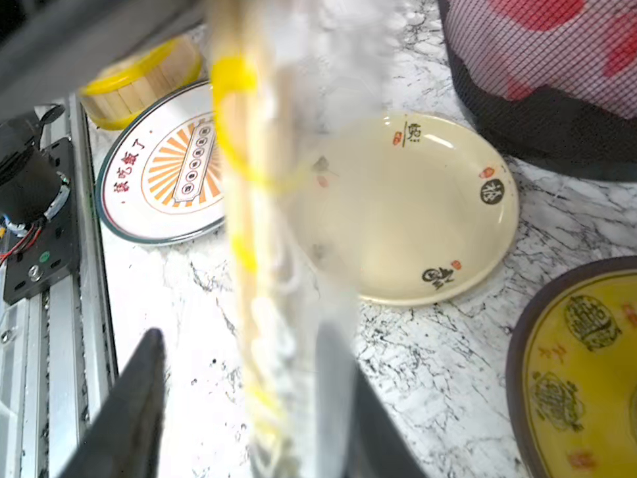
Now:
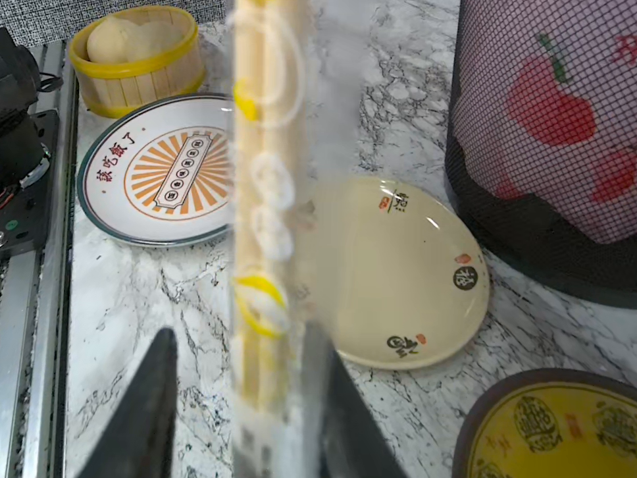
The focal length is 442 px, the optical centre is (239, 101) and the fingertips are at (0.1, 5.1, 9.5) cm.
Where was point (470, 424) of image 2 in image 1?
[519, 340]
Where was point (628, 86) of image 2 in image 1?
out of view
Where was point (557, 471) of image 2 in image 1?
[620, 365]
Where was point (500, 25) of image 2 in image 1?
out of view
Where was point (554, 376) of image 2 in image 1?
[601, 268]
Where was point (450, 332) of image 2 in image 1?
[485, 251]
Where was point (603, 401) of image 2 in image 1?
out of view
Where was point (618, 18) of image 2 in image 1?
out of view
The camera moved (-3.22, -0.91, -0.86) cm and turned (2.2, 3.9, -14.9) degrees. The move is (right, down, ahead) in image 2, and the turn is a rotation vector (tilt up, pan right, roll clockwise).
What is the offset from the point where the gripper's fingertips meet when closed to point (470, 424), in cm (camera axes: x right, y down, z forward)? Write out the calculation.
Match in image 1: (519, 340)
Lens distortion: small
With the camera's turn undone = (519, 340) rotated by (-2.2, -3.9, 14.9) degrees = (414, 413)
Parallax in x = 414 - 470 = -56 px
Pixels from centre = 414 - 239 = 175 px
Depth = (focal length · move right - pixels from centre · move ahead) / parallax = (442 · (-3.22) - 175 · (-0.86)) / (-56) = (-1423.24 - (-150.5)) / (-56) = -1272.74 / (-56) = 22.7 cm
Right of the camera ≈ 11.9 cm
Down from the camera ≈ 15.5 cm
Offset = (right, down, depth) - fingertips = (11.9, 15.5, 22.7) - (0.1, 5.1, 9.5) = (11.8, 10.4, 13.2) cm
Would closing now pinch that exact spot? no
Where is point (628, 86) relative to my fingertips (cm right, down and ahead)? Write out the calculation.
Match in image 1: out of view, so can't triangulate
Depth ≈ 22.1 cm
Right of the camera = (x - centre x) · depth / focal length = (628 - 239) · 22.1 / 442 = 19.5 cm
Down from the camera = (y - centre y) · depth / focal length = (86 - 101) · 22.1 / 442 = -0.8 cm
Offset = (right, down, depth) - fingertips = (19.5, -0.8, 22.1) - (0.1, 5.1, 9.5) = (19.4, -5.9, 12.6) cm
Would closing now pinch that exact spot? no
